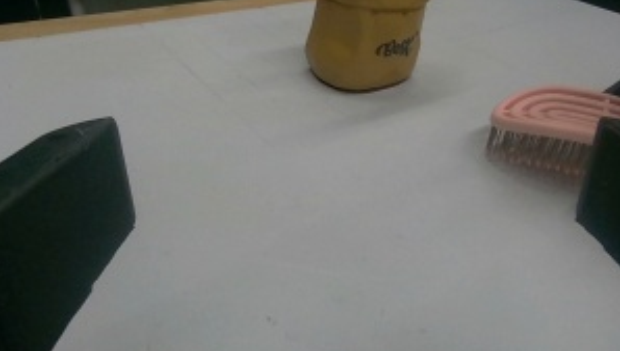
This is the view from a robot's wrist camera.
The brush at (556, 121) has a depth from the camera of 0.239 m.
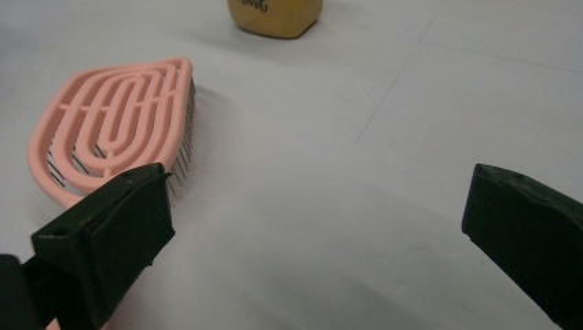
Point (157, 216) has a depth from the camera of 0.080 m.
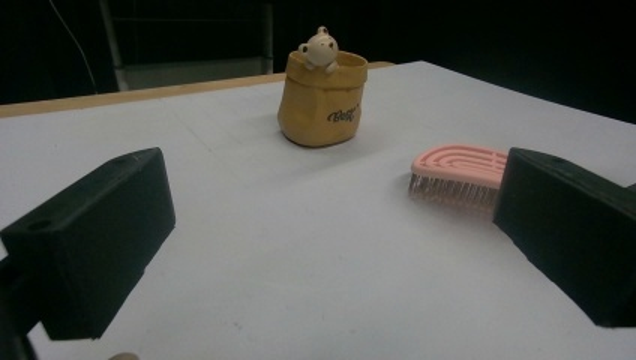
The bear pot at (323, 98) has a depth from the camera of 0.290 m.
